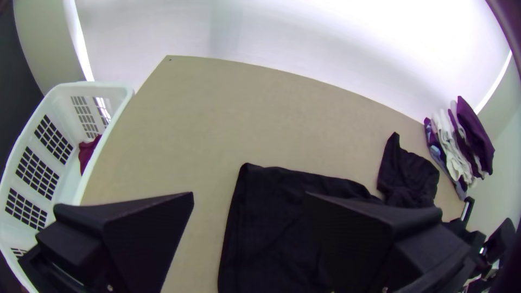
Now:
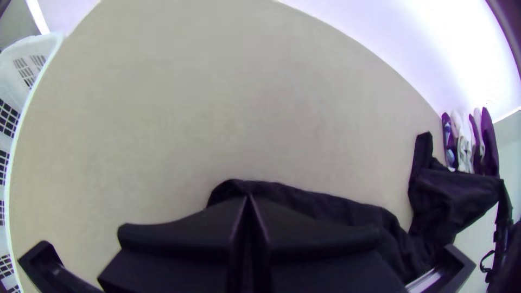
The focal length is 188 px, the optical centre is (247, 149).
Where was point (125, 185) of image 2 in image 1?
[196, 164]
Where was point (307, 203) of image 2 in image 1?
[293, 172]
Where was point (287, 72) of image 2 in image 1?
[278, 112]
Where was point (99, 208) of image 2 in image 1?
[178, 176]
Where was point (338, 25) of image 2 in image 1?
[313, 76]
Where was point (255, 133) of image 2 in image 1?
[262, 141]
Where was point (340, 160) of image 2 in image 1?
[313, 153]
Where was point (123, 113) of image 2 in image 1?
[193, 133]
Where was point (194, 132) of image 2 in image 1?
[231, 141]
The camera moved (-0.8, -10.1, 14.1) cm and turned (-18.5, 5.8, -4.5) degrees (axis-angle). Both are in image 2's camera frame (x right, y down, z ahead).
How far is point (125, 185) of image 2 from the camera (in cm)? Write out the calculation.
Match in image 1: (196, 164)
Lens distortion: too large to triangulate
Depth ~ 12.3 cm
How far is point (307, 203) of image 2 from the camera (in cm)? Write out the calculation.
Match in image 1: (293, 172)
Lens distortion: small
With the camera's turn undone = (293, 172) rotated by (18.5, -5.8, 4.5) degrees = (274, 114)
Disparity in y = 114 - 203 = -89 px
Pixels from centre = 114 - 149 = -35 px
Depth = (focal length * move down - pixels from centre * move ahead) / disparity = (188 * (-10.1) - (-35) * 14.1) / (-89) = (-1898.8 - (-493.5)) / (-89) = -1405.3 / (-89) = 15.8 cm
